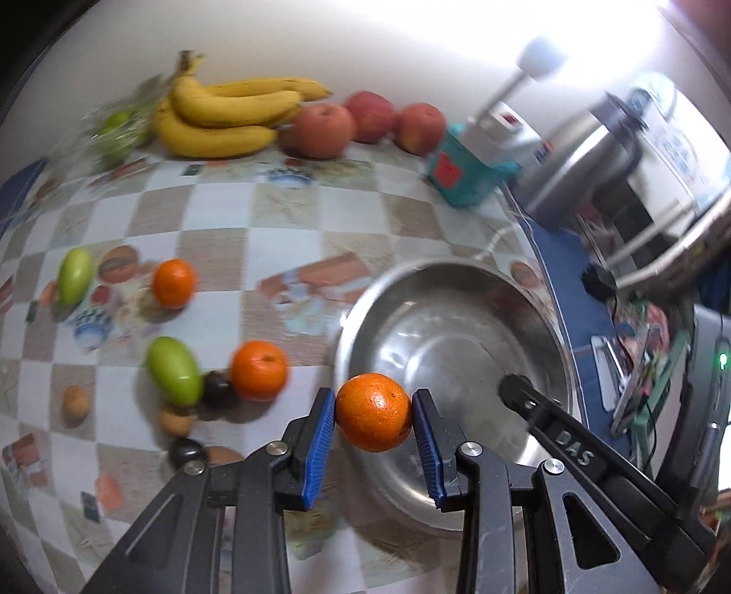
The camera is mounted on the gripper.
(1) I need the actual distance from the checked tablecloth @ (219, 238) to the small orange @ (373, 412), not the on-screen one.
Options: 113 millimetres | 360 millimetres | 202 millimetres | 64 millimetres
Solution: 202 millimetres
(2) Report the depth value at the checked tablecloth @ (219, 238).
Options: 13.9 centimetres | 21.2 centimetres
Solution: 21.2 centimetres
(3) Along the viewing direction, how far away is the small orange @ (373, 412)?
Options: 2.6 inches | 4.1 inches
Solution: 4.1 inches
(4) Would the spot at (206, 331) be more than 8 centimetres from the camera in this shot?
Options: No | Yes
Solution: Yes
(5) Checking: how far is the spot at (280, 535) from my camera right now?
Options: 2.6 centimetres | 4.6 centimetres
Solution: 4.6 centimetres
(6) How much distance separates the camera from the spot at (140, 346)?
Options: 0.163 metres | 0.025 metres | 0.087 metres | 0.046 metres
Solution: 0.163 metres
